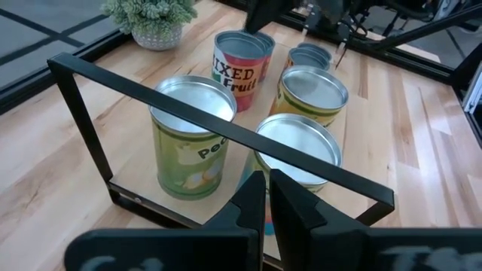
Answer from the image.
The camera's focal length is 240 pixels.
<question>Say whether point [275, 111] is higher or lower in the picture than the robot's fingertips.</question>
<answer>Point [275, 111] is higher in the picture.</answer>
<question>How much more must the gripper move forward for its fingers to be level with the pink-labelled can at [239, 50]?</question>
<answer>Estimated 230 mm.</answer>
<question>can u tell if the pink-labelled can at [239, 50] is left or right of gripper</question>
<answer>For the pink-labelled can at [239, 50], it's left.</answer>
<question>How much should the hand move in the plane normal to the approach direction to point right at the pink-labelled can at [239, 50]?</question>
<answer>You'd move 16 mm to the left and 55 mm up.</answer>
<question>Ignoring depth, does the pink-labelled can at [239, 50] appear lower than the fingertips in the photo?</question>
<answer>No.</answer>
